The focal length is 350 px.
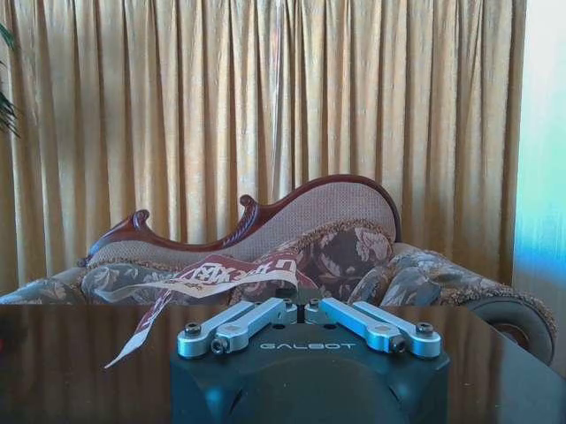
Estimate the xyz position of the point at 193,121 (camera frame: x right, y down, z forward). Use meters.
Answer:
(-0.578, -0.621, 2.318)

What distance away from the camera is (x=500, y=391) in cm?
40.0

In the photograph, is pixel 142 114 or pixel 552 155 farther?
pixel 142 114

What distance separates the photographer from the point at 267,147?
2335mm

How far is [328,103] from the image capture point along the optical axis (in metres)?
2.36

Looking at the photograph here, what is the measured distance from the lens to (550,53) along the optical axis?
1.74 metres

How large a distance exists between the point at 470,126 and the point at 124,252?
234.0 cm

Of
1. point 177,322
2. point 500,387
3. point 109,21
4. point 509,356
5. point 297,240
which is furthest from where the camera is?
point 109,21

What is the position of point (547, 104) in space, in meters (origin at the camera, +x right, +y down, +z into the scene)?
(1.363, -0.556, 1.746)

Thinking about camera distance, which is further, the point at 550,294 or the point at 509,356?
the point at 550,294

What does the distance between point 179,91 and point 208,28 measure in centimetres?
45.1

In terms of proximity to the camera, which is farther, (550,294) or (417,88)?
(417,88)

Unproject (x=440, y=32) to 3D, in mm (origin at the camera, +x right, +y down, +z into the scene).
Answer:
(1090, -1230, 2321)

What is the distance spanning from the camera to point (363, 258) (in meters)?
1.54

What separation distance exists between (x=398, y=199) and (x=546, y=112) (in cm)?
93.4

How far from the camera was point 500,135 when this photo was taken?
7.696ft

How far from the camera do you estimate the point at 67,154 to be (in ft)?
7.67

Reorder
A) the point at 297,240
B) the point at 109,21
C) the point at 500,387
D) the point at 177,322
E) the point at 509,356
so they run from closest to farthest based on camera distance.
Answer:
the point at 500,387 < the point at 509,356 < the point at 177,322 < the point at 297,240 < the point at 109,21

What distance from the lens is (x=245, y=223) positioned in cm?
185.6

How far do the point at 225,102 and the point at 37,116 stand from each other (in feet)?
4.16

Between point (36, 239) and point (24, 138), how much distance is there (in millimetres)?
697

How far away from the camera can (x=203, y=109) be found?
7.590 ft

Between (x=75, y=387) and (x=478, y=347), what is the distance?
541mm
